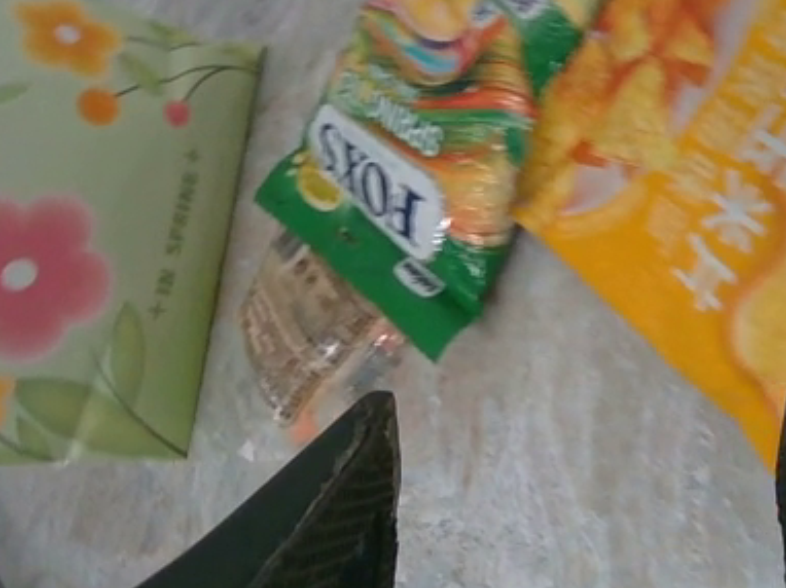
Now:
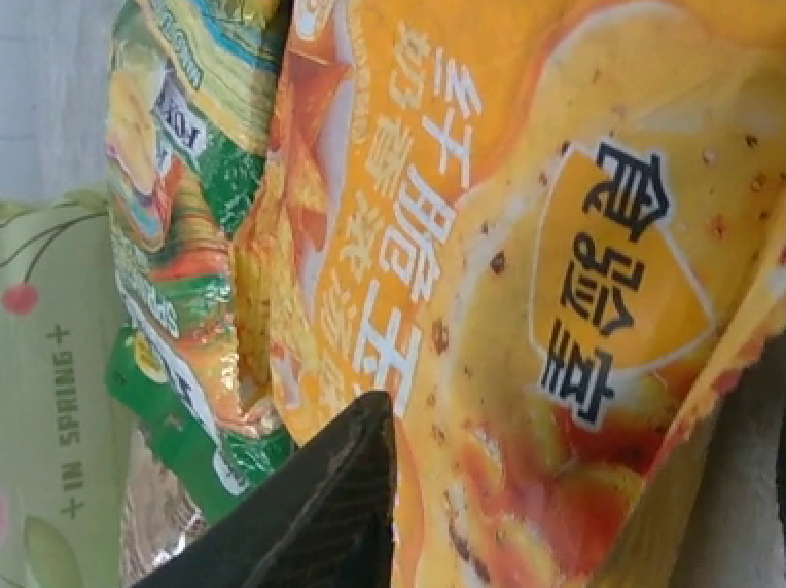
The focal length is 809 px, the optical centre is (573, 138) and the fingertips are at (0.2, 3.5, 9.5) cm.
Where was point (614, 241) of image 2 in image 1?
out of view
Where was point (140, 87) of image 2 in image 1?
out of view
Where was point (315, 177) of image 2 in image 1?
[702, 42]
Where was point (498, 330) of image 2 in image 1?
out of view
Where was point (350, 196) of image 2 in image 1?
[745, 55]
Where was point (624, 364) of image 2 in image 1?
out of view
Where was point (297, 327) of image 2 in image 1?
[646, 140]
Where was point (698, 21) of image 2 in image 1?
out of view
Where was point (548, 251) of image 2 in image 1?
out of view
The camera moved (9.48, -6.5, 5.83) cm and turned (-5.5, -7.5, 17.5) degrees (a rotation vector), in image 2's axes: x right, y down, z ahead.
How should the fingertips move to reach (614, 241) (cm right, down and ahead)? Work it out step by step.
In image 1: out of view, so can't triangulate
Estimated depth ≈ 8.6 cm
Right of the camera = (x − centre x) × depth ÷ focal length = (614 − 573) × 8.6 ÷ 809 = 0.4 cm
Down from the camera = (y − centre y) × depth ÷ focal length = (241 − 138) × 8.6 ÷ 809 = 1.1 cm
From the fingertips = (right, down, depth) − fingertips = (0.4, 1.1, 8.6) − (0.2, 3.5, 9.5) = (0.2, -2.4, -0.9) cm
Is that point where the fingertips would close? no
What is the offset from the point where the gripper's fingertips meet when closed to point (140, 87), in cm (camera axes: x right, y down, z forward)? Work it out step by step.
In image 1: out of view, so can't triangulate
Estimated depth ≈ 21.6 cm
Right of the camera = (x − centre x) × depth ÷ focal length = (140 − 573) × 21.6 ÷ 809 = -11.6 cm
Down from the camera = (y − centre y) × depth ÷ focal length = (87 − 138) × 21.6 ÷ 809 = -1.4 cm
From the fingertips = (right, down, depth) − fingertips = (-11.6, -1.4, 21.6) − (0.2, 3.5, 9.5) = (-11.8, -4.9, 12.1) cm
Is that point where the fingertips would close? no
